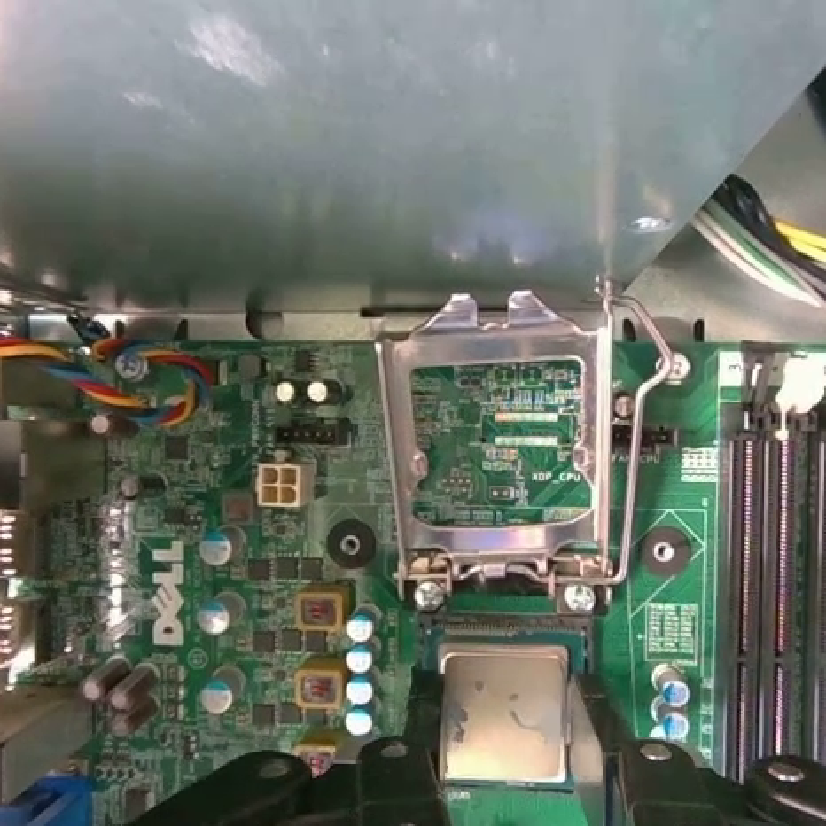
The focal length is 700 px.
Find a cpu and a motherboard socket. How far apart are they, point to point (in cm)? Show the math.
Cpu: pixel (506, 706), depth ≈ 16.3 cm
Motherboard socket: pixel (506, 631), depth ≈ 16.6 cm
Difference across the image ≈ 1.7 cm
Depth difference = 16.6 - 16.3 = 0.3 cm
Distance = sqrt(difference across the image^2 + depth difference^2) = sqrt(1.7^2 + 0.3^2) = 1.7 cm
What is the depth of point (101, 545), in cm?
17.6
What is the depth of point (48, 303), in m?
0.166
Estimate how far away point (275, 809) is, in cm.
9.7
